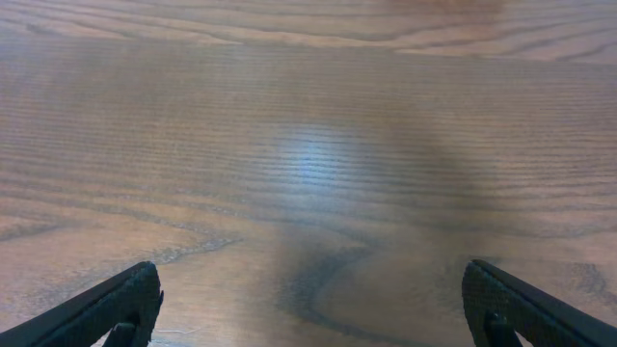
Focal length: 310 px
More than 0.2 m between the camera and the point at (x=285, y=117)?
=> yes
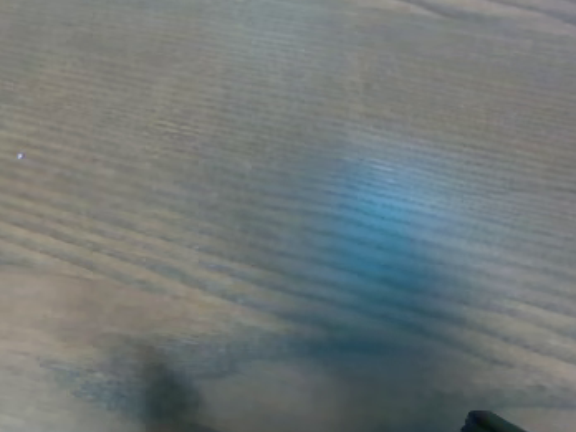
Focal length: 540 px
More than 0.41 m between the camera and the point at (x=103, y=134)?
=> no
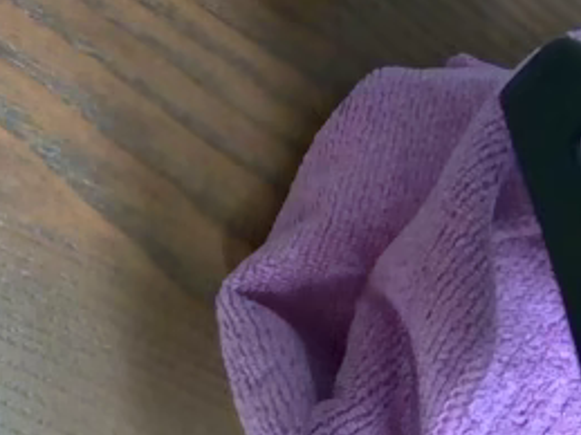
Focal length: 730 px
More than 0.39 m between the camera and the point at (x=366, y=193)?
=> no
